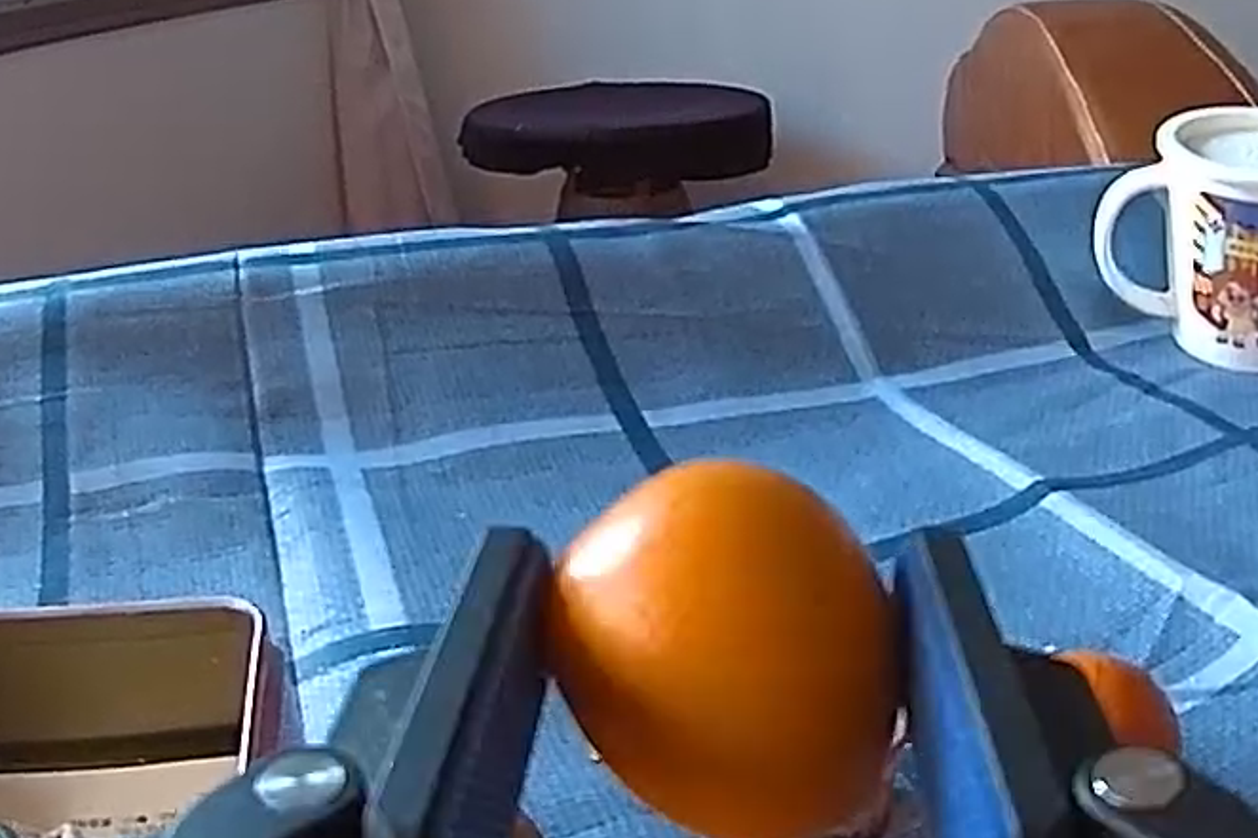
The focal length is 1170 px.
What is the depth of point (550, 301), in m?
0.45
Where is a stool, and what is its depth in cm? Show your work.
Pixel: (631, 143)
Edges: (462, 155), (772, 144)
Span in pixels = sqrt((772 - 462)**2 + (155 - 144)**2) = 310 px
Physical span ~ 58.2 cm
Depth = focal length * physical span / span in pixels = 1170 * 58.2 / 310 = 219.7 cm
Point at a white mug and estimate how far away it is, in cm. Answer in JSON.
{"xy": [1253, 187], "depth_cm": 43.6}
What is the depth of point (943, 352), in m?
0.48
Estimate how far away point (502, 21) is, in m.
2.61
